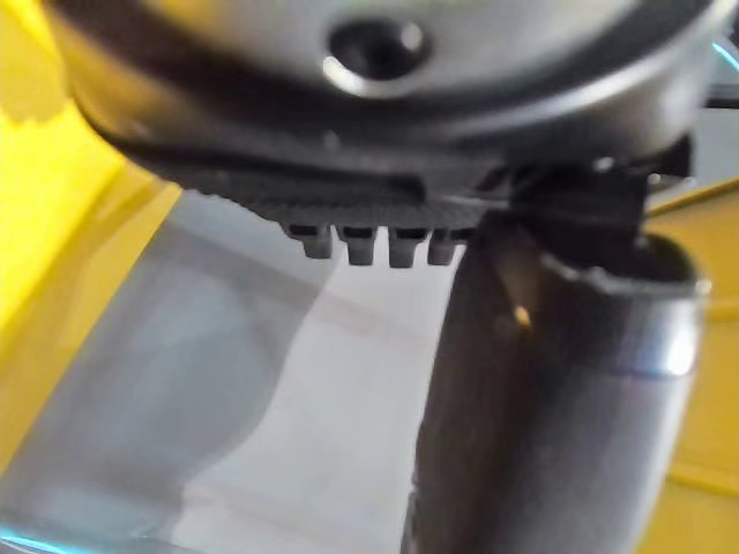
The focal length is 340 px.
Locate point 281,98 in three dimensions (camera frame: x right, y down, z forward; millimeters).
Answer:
(-13, -25, 44)

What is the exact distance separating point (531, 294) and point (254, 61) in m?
0.047

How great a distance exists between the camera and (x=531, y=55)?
0.041 meters

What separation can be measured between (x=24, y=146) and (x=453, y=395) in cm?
31.8

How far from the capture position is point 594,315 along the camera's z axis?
0.045m

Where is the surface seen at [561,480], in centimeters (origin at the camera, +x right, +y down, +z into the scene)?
(2.5, 2.6, 5.0)

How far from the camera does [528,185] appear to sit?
0.177ft

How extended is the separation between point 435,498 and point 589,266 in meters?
0.051

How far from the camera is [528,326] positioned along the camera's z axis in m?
0.049

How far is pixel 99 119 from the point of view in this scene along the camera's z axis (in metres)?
0.048

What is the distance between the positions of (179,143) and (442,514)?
0.246 ft

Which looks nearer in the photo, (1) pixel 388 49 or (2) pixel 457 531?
(1) pixel 388 49

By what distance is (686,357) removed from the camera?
4.2 centimetres

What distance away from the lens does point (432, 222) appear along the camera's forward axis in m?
0.079

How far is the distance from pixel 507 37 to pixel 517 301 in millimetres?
33

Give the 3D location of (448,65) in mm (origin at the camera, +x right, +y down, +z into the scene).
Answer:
(8, -28, 42)

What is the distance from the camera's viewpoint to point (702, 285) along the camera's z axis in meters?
0.042

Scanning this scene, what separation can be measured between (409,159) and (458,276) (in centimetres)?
2.4

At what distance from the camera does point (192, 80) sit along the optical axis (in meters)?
0.042
